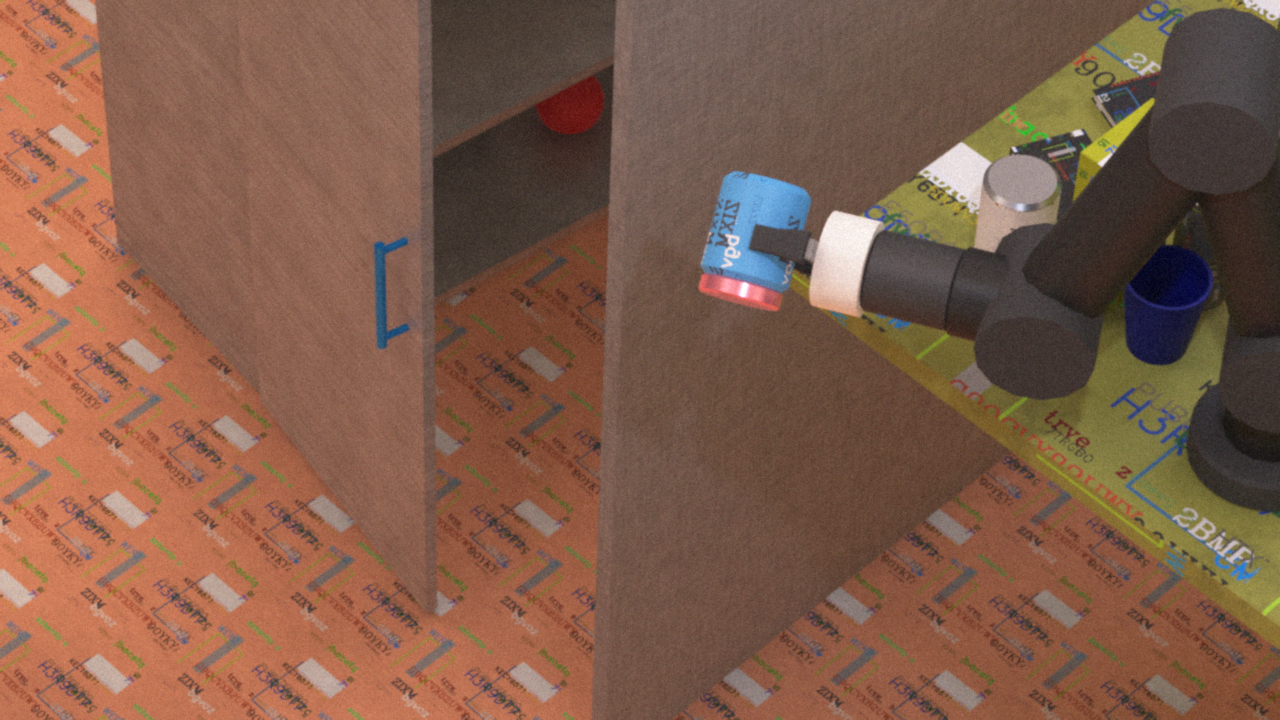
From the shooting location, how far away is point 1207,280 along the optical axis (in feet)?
11.524

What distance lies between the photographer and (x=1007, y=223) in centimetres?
351.7

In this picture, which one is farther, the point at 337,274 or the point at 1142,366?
the point at 337,274

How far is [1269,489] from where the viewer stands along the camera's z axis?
3.421 m

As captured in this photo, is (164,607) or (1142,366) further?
(164,607)

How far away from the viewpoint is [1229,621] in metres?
4.543

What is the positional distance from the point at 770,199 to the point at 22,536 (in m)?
1.451

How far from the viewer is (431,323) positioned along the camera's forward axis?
4.178 m

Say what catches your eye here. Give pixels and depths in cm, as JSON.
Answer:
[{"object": "cup", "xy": [1166, 304], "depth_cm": 356.8}]

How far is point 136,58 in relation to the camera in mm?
4559

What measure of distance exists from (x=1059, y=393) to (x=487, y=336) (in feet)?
4.970

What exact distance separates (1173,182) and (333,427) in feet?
4.992

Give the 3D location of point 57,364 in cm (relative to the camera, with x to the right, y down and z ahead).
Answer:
(-65.8, 0.5, 474.0)

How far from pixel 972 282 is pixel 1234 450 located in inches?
10.90

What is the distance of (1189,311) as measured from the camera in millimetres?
3490

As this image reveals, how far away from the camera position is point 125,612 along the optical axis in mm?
4506

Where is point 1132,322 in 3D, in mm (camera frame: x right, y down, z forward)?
(414, -31, 3523)

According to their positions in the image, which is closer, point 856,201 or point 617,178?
point 617,178
